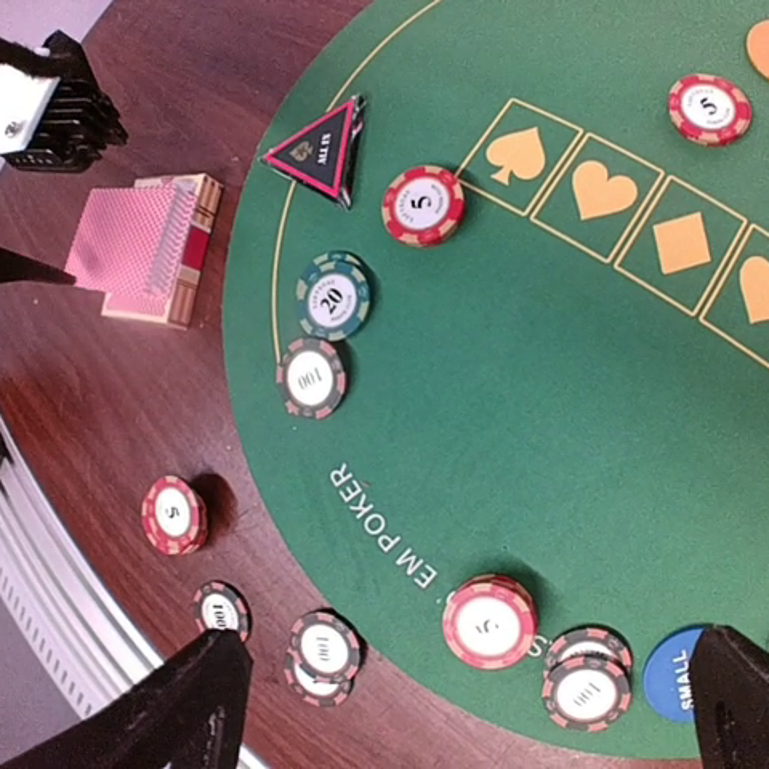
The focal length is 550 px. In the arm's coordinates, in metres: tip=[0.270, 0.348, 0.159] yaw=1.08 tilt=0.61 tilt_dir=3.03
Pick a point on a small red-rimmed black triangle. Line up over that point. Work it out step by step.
Small red-rimmed black triangle: pixel (316, 156)
Spot straight below the gripper: (550, 551)
Error right in the picture ≈ -0.113 m
Error up in the picture ≈ 0.200 m
Picture right, in the arm's axes = (cos(yaw), sin(yaw)) = (cos(1.08), sin(1.08)) = (0.471, 0.882)
Picture up, in the arm's axes = (-sin(yaw), cos(yaw)) = (-0.882, 0.471)
Move = error right × picture right + error up × picture up = -0.113 × (0.471, 0.882) + 0.200 × (-0.882, 0.471) = (-0.230, -0.005) m
Goal = tip + move = (0.270, 0.348) + (-0.230, -0.005) = (0.040, 0.343) m
Length of the move = √((-0.230)² + (-0.005)²) = 0.230 m
Lined up already (within 0.02 m)? 0.230 ≥ 0.02, so no
